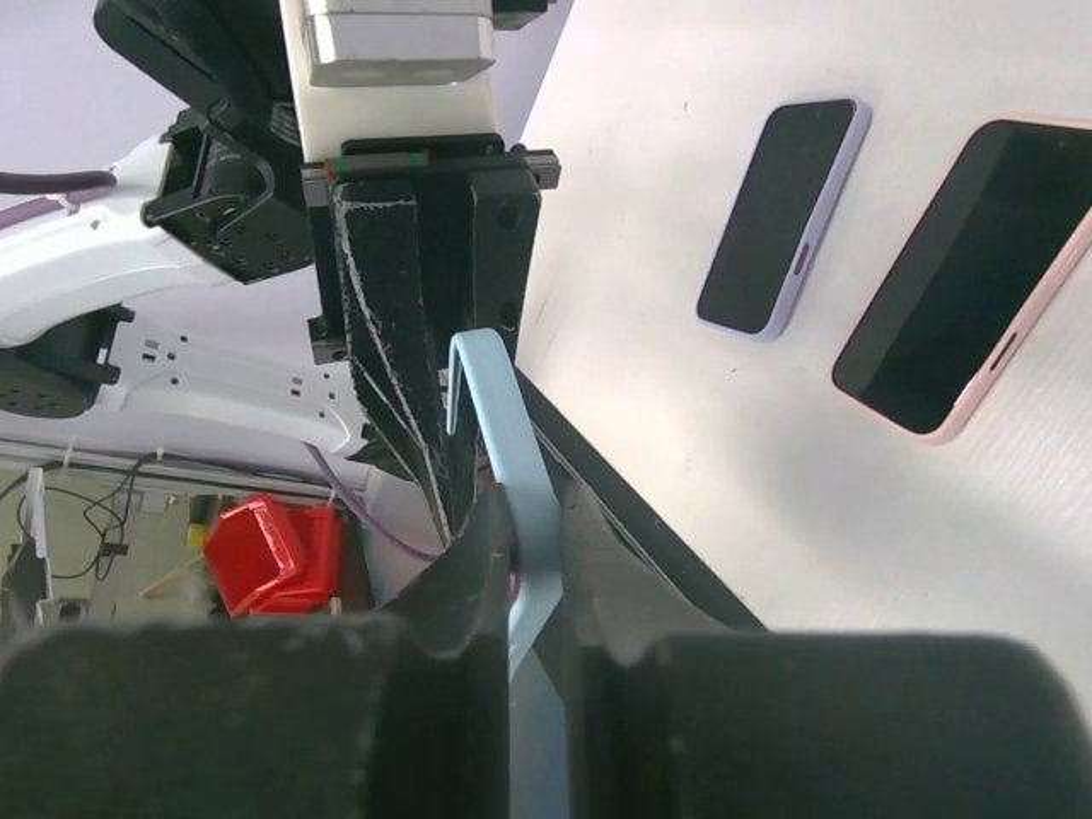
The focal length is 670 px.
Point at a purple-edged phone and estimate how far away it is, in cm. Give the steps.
Location: (780, 212)
Endpoints: (735, 329), (826, 101)
Size in the image = √((826 − 735)² + (329 − 101)²) = 245 px
True size ≈ 14.6 cm
Distance from the camera = focal length × true size ÷ size in the image = 670 × 14.6 ÷ 245 = 39.9 cm
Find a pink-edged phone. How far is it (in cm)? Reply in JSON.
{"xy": [959, 278], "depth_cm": 31.2}
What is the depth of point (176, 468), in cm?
83.0
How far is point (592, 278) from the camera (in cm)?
59.4
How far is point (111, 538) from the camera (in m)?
0.829
